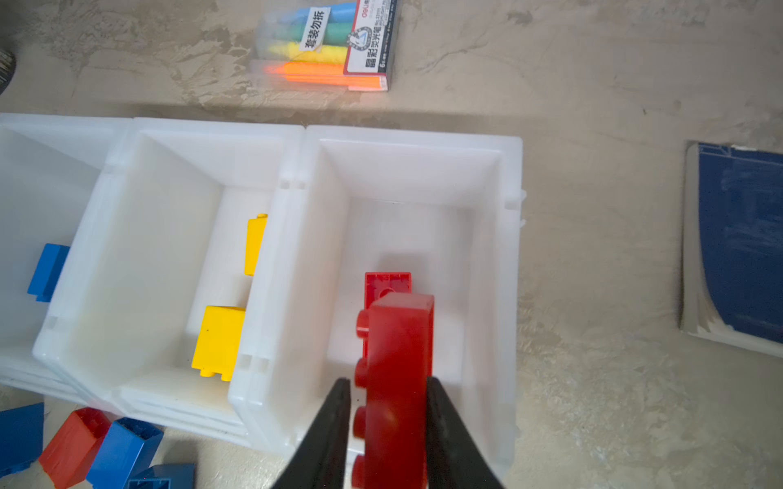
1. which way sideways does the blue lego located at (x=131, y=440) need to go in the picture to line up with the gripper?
right
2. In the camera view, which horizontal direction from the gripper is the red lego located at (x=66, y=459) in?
left
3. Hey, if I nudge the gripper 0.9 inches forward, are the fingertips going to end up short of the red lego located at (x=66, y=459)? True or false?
true
